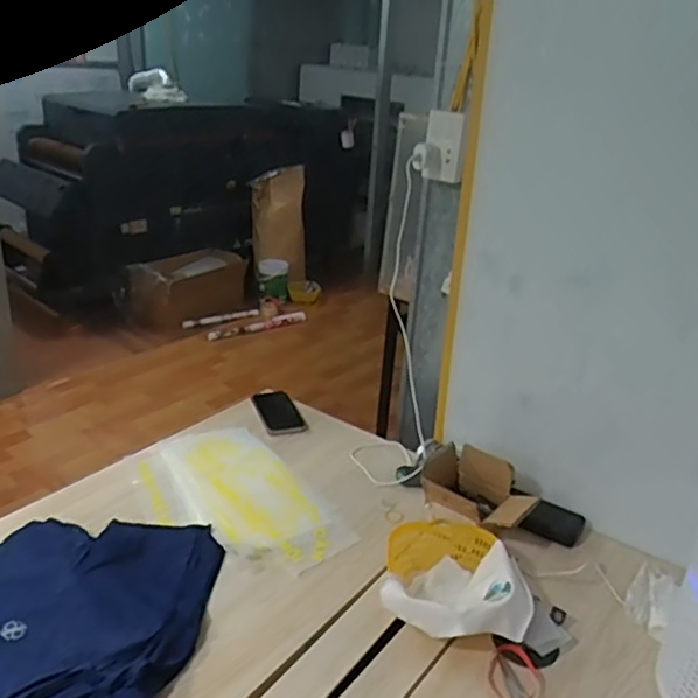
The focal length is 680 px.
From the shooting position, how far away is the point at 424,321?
1426 millimetres

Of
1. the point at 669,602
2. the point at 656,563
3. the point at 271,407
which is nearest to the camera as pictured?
the point at 669,602

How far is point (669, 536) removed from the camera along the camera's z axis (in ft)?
4.019

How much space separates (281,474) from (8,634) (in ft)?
1.608

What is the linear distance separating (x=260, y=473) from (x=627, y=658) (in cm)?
63.4

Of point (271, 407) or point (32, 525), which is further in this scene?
point (271, 407)

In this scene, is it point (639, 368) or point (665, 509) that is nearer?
point (639, 368)

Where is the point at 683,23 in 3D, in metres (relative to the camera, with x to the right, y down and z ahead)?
(0.445, -0.432, 0.902)

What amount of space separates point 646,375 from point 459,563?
0.415 meters

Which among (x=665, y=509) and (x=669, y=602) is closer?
(x=669, y=602)

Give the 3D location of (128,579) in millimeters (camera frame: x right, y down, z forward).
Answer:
(-301, 315, 927)

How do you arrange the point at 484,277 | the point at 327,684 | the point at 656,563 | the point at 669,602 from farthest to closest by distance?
the point at 484,277 → the point at 656,563 → the point at 669,602 → the point at 327,684

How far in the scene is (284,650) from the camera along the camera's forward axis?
85.7cm

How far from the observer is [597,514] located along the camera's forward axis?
4.283ft

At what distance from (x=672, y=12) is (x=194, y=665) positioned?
105.4 cm

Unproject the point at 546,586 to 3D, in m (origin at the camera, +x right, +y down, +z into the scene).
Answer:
(0.286, 0.344, 0.982)

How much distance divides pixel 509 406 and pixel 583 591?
0.397 meters

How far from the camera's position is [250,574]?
979 millimetres

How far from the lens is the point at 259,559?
39.55 inches

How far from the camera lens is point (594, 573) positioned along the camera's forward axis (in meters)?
1.007

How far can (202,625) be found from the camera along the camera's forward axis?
89.1cm

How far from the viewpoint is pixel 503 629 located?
857 mm

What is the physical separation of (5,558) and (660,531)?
1.081 m
